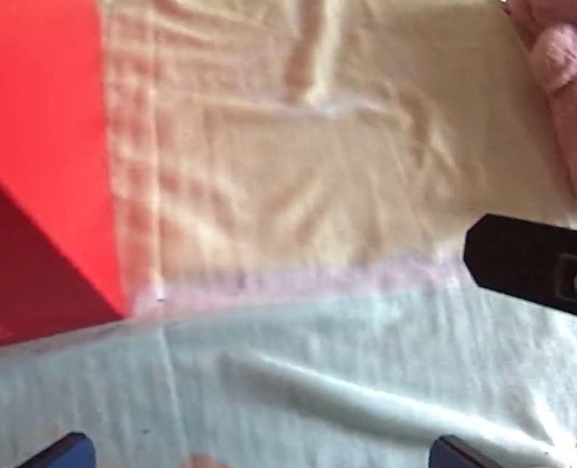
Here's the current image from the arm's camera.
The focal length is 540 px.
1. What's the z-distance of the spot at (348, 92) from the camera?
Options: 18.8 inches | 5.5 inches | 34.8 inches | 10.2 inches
10.2 inches
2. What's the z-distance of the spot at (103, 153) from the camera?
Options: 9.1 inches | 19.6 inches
9.1 inches
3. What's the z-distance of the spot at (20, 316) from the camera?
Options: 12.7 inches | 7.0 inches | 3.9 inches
7.0 inches
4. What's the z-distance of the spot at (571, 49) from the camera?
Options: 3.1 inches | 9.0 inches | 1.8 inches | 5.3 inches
9.0 inches
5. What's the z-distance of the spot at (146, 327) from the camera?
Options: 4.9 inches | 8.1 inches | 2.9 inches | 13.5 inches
8.1 inches
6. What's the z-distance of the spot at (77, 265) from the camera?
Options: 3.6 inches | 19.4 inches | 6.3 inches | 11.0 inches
6.3 inches
